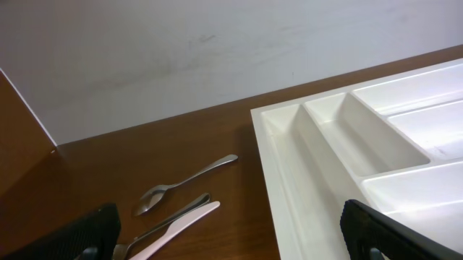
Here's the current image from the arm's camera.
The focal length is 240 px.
Does the metal spoon located at (123,248) lie closer than 0.2 m to the tips of the claw? Write 1 for yes and 0 for no.
0
